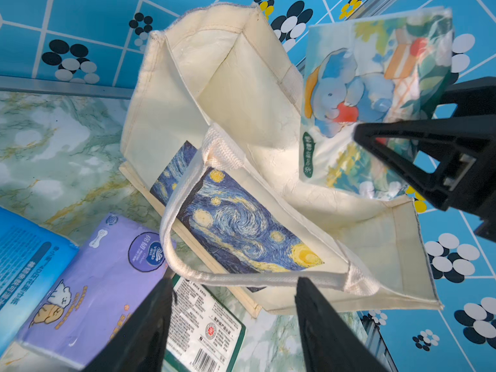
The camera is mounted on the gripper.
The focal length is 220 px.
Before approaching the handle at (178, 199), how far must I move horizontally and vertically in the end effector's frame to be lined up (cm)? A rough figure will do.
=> left by 5 and down by 2
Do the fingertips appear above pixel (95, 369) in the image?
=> yes
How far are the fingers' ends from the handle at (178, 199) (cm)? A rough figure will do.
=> 11
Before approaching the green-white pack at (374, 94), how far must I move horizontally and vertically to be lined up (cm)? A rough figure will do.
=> right by 11 and up by 6
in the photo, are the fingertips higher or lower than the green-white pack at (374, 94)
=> lower
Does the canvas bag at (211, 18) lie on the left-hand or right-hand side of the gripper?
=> left
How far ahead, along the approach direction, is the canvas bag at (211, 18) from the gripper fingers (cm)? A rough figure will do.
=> 19
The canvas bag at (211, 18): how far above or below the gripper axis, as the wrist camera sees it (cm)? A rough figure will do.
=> up by 11
